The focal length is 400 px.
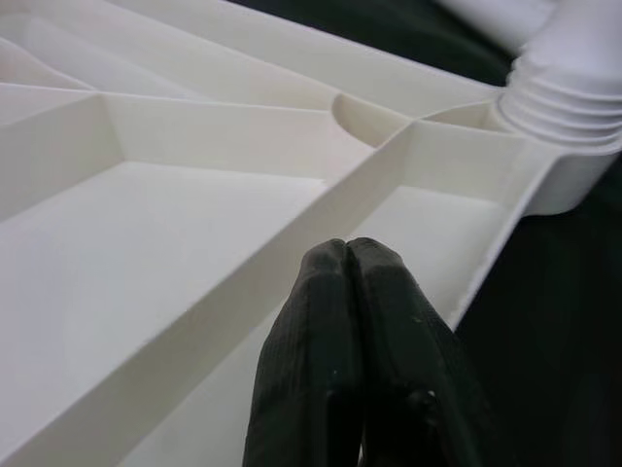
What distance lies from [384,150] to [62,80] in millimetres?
214

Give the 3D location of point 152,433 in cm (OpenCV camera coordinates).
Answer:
(-4.6, 5.7, 11.0)

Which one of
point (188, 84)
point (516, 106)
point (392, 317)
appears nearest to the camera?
point (392, 317)

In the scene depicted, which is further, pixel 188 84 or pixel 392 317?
pixel 188 84

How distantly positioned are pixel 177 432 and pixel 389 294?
0.08 metres

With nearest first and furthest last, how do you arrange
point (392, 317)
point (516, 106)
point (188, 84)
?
point (392, 317) → point (516, 106) → point (188, 84)

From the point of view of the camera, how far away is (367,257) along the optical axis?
75mm

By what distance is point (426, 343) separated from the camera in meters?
0.06

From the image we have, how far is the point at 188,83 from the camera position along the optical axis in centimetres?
26.1

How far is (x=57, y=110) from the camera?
179 mm

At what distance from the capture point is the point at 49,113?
17.7 cm

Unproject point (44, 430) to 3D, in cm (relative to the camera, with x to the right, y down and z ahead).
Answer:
(-5.7, 4.2, 8.2)

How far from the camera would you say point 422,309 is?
62 mm

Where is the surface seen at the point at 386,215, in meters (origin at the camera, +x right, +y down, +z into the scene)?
(0.033, -0.008, 0.181)

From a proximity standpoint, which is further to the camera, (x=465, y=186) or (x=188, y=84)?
(x=188, y=84)

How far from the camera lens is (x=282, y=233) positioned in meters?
0.14

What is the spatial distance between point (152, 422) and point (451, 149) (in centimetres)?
16.2

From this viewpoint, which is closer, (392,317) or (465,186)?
(392,317)

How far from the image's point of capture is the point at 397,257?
81mm

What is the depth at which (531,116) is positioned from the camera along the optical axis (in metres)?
0.17

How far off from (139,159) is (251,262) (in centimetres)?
12.1

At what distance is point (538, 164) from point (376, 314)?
0.15 meters
